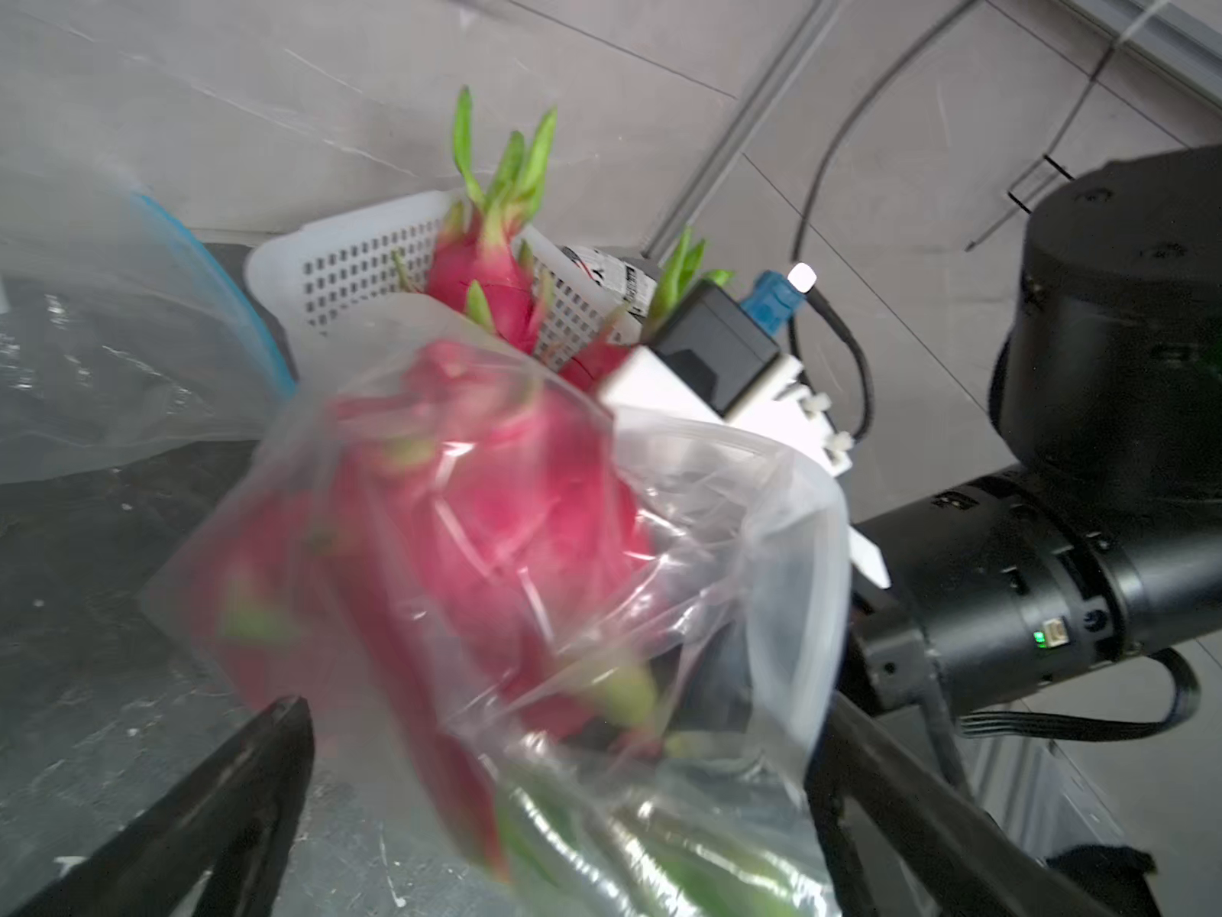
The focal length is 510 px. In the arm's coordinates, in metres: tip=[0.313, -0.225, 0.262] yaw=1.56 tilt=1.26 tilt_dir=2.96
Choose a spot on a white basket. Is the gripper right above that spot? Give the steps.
White basket: pixel (321, 269)
Where the gripper would land: (338, 867)
Gap right in the image ≈ -0.108 m
Gap up in the image ≈ 0.293 m
Image right, in the arm's axes = (cos(yaw), sin(yaw)) = (cos(1.56), sin(1.56)) = (0.011, 1.000)
Image up, in the arm's axes = (-sin(yaw), cos(yaw)) = (-1.000, 0.011)
Move = gap right × image right + gap up × image up = -0.108 × (0.011, 1.000) + 0.293 × (-1.000, 0.011) = (-0.294, -0.105) m
Target = tip + move = (0.313, -0.225) + (-0.294, -0.105) = (0.019, -0.330) m
Distance to move = √((-0.294)² + (-0.105)²) = 0.312 m
Lined up (within 0.02 m)? 0.312 ≥ 0.02, so no
